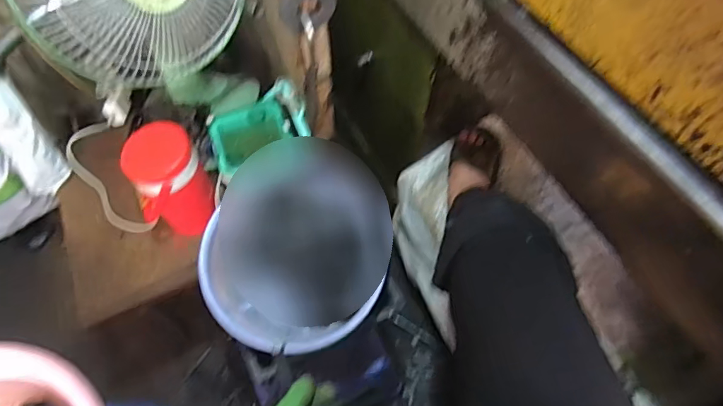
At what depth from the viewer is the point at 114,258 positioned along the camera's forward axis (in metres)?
0.84

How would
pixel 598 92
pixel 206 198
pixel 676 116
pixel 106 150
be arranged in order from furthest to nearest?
pixel 106 150
pixel 206 198
pixel 598 92
pixel 676 116

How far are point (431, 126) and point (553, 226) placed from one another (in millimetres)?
285

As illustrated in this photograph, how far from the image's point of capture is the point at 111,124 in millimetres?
982

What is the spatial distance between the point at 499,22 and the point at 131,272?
698mm

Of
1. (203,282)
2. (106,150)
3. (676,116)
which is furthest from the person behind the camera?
(106,150)

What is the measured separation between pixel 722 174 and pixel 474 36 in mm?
318

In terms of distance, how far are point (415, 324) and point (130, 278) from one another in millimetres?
677

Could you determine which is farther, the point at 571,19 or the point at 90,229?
the point at 90,229

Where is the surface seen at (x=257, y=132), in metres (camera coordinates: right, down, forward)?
(-0.173, -0.117, 0.778)

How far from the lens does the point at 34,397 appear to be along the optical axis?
70.5 cm

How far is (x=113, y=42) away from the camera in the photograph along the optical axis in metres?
0.64

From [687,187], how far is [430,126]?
0.54 m

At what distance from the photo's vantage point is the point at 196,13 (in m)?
0.70

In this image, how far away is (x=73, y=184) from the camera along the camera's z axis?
0.92m

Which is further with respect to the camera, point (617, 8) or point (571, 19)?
point (571, 19)

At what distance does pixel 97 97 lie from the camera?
0.97 metres

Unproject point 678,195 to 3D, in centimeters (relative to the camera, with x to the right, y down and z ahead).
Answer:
(28.3, -0.9, 45.6)

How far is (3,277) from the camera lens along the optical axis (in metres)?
1.30

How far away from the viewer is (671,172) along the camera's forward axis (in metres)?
0.46

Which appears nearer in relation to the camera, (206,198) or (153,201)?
(153,201)

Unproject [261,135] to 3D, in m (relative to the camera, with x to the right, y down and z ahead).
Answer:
(-0.166, -0.111, 0.778)

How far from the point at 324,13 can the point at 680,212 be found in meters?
0.43
